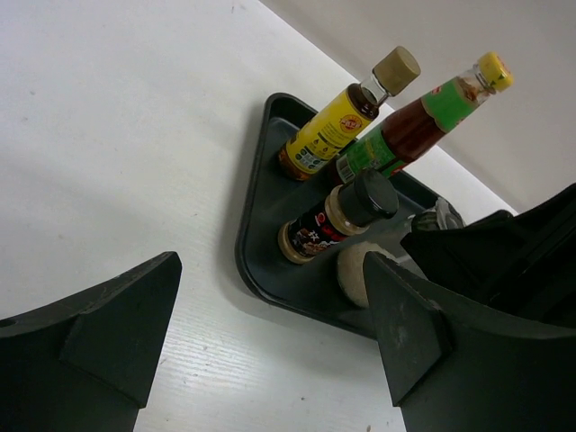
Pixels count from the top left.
Tell me the distance from the camera to point (540,22).
A) 21.9 centimeters
B) 47.1 centimeters
C) 10.2 centimeters
D) 101.4 centimeters
-> B)
Tell me the distance from the camera to point (384,112).
A) 9.2 centimeters
B) 56.7 centimeters
C) 30.9 centimeters
D) 16.9 centimeters
-> B)
Tell me the distance from the camera to point (47,359).
A) 11.1 centimeters
B) 18.1 centimeters
C) 6.8 centimeters
-> C)
Tell me the distance from the camera to point (265,175).
A) 72.1 centimeters
B) 34.4 centimeters
C) 49.8 centimeters
-> B)
Tell me the distance from the camera to point (362,40).
A) 27.6 centimeters
B) 54.0 centimeters
C) 105.6 centimeters
-> B)
